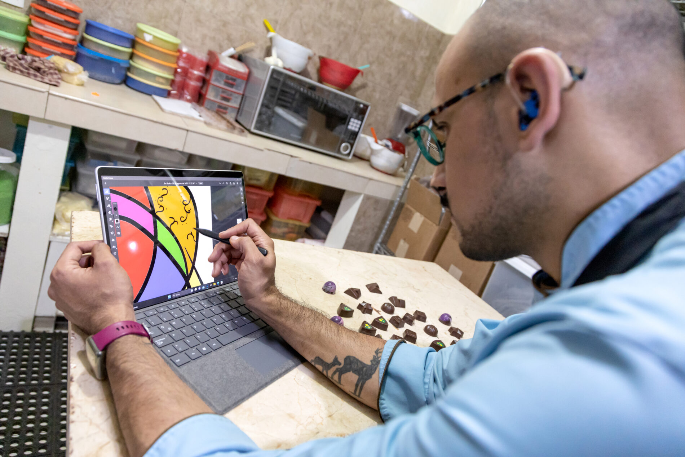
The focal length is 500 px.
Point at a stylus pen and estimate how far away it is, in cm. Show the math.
Position in the image: (222, 239)
Endpoints: (192, 228), (266, 253)
Span in pixels = √((266 - 192)² + (253 - 228)²) = 78 px
Physical span ≈ 13.6 cm
Depth = focal length · physical span / span in pixels = 500 · 13.6 / 78 = 87.2 cm
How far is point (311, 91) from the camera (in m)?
1.816
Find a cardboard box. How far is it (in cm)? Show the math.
Position in the image: (420, 225)
Endpoints: (411, 258), (428, 189)
Span in pixels = √((428 - 411)² + (258 - 189)²) = 71 px
Physical span ≈ 27.5 cm
Depth = focal length · physical span / span in pixels = 500 · 27.5 / 71 = 193.7 cm
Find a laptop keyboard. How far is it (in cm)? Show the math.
Position in the image: (198, 323)
Endpoints: (148, 332), (256, 314)
Span in pixels = √((256 - 148)² + (332 - 314)²) = 109 px
Physical span ≈ 16.8 cm
Depth = focal length · physical span / span in pixels = 500 · 16.8 / 109 = 77.1 cm
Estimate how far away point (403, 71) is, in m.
2.402
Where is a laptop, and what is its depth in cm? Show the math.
Position in the image: (188, 282)
Endpoints: (138, 168), (245, 396)
Span in pixels = √((245 - 138)² + (396 - 168)²) = 252 px
Physical span ≈ 39.2 cm
Depth = focal length · physical span / span in pixels = 500 · 39.2 / 252 = 77.8 cm
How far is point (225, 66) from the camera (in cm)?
176.0
